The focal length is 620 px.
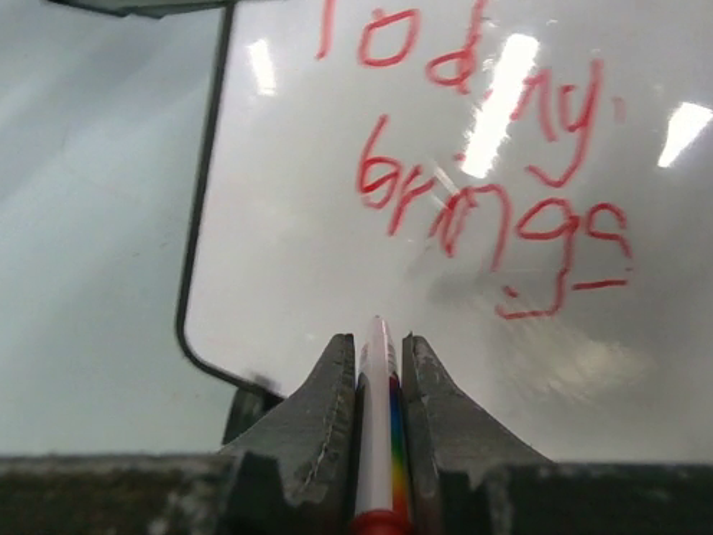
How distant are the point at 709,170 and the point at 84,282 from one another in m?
0.314

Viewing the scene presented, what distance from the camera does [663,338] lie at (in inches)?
8.18

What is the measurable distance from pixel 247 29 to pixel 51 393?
20.7 cm

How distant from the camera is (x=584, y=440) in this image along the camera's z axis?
22.6 centimetres

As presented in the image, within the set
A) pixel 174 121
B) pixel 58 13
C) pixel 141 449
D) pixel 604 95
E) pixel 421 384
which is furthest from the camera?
pixel 58 13

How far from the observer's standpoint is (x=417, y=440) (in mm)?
86

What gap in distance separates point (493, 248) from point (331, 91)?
3.25 inches

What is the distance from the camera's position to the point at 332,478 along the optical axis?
0.072m

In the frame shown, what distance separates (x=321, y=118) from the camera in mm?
232

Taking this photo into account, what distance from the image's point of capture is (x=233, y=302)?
10.36 inches

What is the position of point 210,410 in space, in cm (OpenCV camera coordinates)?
(-7.1, 7.0, 30.5)

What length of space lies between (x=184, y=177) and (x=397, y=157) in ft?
0.682

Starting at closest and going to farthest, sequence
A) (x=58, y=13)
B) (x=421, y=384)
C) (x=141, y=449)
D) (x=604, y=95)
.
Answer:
1. (x=421, y=384)
2. (x=604, y=95)
3. (x=141, y=449)
4. (x=58, y=13)

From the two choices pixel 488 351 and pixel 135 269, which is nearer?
pixel 488 351

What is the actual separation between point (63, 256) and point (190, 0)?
0.620 ft

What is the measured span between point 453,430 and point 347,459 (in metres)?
0.016

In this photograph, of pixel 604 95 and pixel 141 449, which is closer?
pixel 604 95

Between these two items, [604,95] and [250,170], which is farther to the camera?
[250,170]

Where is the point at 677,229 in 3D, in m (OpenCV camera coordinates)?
(0.106, -0.012, 0.198)

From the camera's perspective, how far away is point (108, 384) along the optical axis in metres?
0.316

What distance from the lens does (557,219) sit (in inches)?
8.31

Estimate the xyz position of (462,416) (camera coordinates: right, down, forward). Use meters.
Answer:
(0.016, 0.023, 0.093)

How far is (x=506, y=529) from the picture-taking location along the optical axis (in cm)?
3.3
